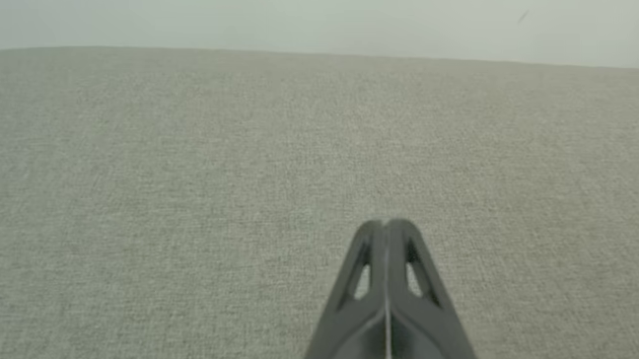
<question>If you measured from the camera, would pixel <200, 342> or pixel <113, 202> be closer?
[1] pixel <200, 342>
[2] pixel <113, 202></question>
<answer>1</answer>
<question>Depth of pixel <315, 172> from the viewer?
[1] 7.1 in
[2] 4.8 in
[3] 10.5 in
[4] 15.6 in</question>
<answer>3</answer>
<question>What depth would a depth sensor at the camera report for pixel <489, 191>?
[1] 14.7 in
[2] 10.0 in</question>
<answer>2</answer>
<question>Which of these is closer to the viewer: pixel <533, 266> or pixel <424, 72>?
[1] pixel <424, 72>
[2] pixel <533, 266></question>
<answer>2</answer>
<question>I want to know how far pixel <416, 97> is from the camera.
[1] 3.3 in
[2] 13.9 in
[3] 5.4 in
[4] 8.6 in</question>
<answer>2</answer>
